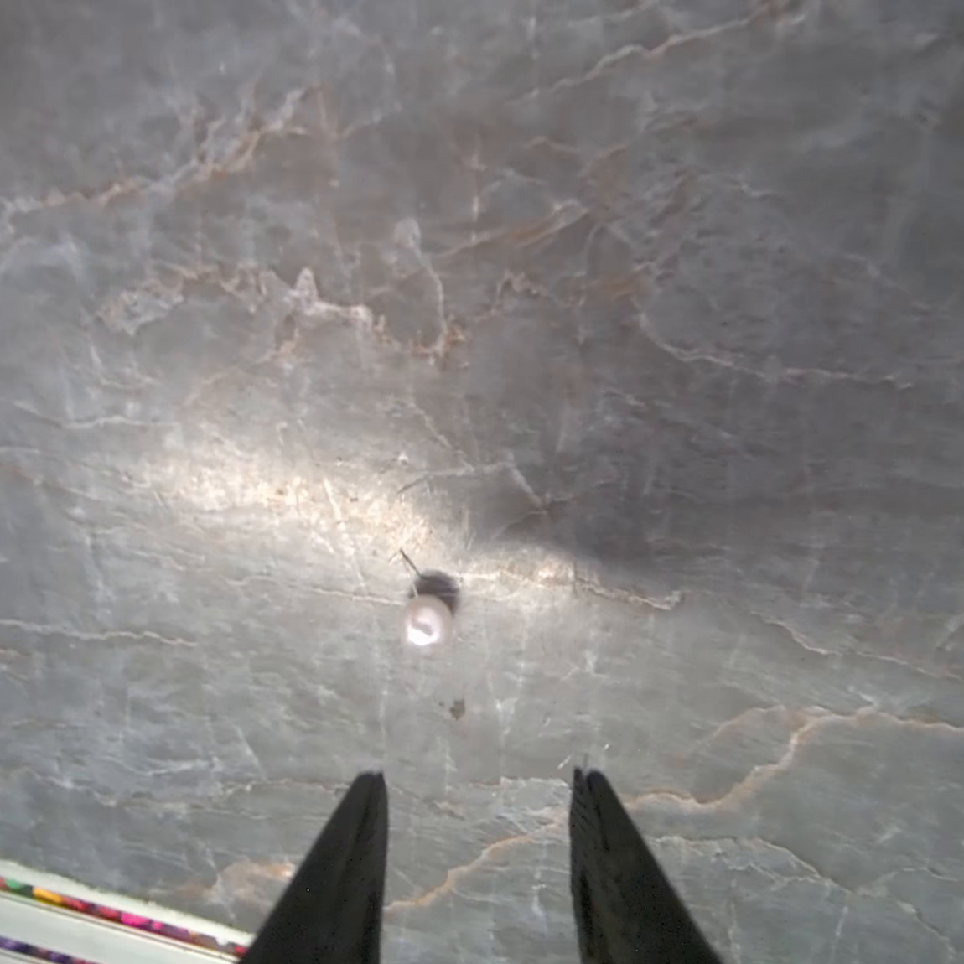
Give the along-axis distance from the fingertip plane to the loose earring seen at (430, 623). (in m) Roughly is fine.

0.05

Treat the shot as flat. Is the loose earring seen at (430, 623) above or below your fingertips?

above

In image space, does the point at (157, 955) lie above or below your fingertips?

below

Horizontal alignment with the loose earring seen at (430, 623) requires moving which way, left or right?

left

